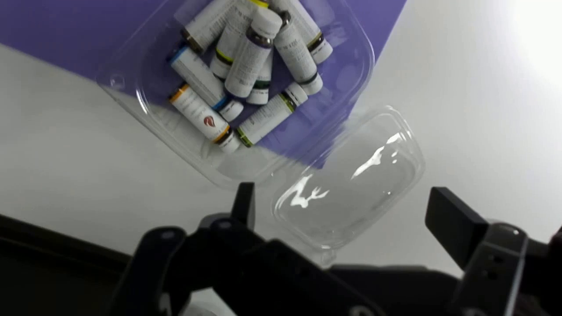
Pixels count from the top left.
what's the real distance the lid located at (347, 188) to the tub located at (149, 116)
Give it in mm. Reply in plain English.
=> roughly 234 mm
please estimate depth for the tub located at (149, 116)
Give it in mm. Reply in plain English.
=> Maybe 312 mm.
Estimate the camera's range to the lid located at (347, 188). Give it in mm. Reply in plain English.
=> I'd estimate 389 mm.
